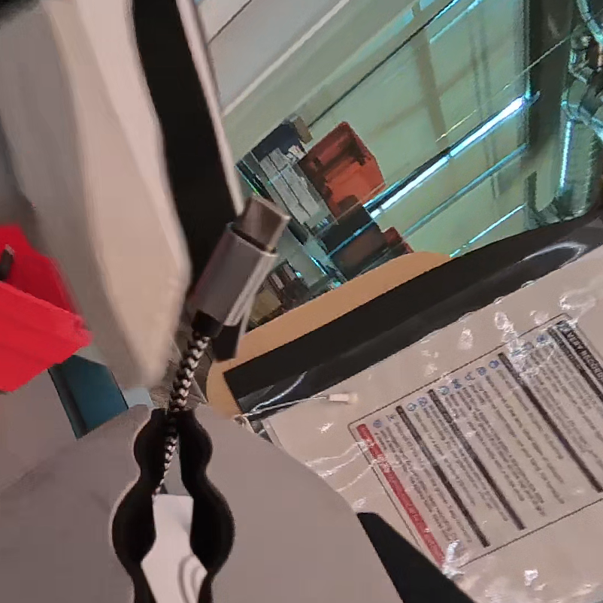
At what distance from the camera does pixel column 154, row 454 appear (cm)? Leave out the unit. 11.7
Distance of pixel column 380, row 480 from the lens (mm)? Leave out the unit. 446
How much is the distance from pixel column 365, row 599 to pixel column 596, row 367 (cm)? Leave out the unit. 45.0
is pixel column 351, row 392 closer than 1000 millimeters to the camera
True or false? True
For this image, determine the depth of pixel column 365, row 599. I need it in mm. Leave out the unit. 76
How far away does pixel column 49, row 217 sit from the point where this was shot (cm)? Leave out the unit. 9.1
